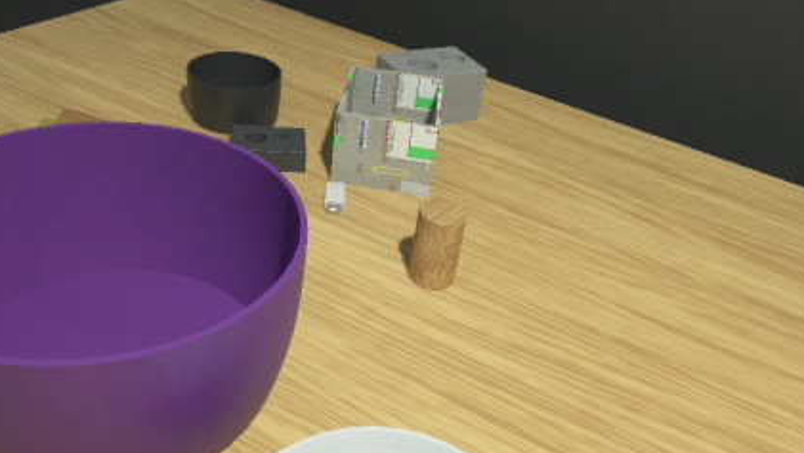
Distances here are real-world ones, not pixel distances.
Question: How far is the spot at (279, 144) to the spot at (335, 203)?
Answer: Around 9.3 centimeters

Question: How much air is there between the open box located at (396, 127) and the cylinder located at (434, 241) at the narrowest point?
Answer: Around 10.7 centimeters

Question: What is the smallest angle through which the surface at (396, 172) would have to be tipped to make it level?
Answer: Around 90 deg

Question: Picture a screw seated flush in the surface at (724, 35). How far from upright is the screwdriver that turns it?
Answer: Around 90 deg

